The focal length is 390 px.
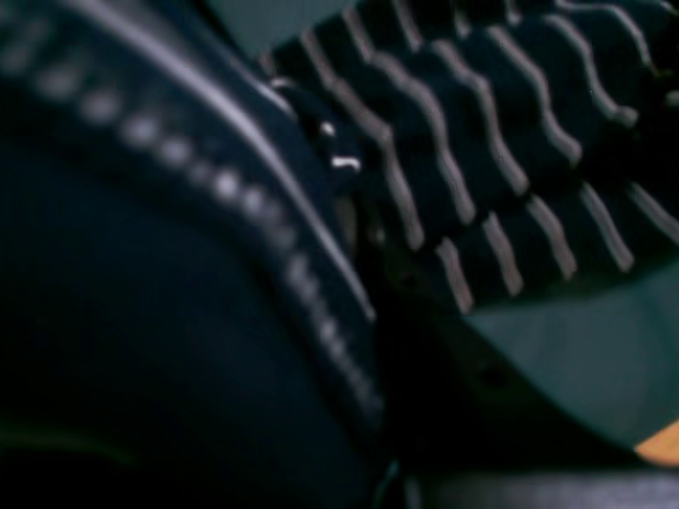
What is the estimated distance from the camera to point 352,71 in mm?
192

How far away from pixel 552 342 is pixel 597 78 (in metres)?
0.133

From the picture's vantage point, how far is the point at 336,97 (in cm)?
18.9

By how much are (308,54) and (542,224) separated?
141 mm

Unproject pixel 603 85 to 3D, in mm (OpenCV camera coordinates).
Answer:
(125, -80, 185)

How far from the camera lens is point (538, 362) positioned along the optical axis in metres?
0.206

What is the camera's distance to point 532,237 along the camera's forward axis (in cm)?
18.1

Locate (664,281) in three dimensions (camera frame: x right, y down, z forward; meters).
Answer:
(0.173, 0.014, 0.208)

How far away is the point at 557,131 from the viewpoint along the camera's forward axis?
0.183 meters

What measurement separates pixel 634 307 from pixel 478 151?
0.123 metres

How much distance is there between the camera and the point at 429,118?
180 mm

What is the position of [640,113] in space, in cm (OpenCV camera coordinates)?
(14.3, -6.7, 18.6)

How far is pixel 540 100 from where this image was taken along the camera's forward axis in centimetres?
18.3

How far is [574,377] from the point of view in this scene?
8.14 inches

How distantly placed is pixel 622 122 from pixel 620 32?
44mm

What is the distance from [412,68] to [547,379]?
0.575 ft

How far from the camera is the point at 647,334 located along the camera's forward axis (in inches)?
8.17

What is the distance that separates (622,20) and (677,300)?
145mm
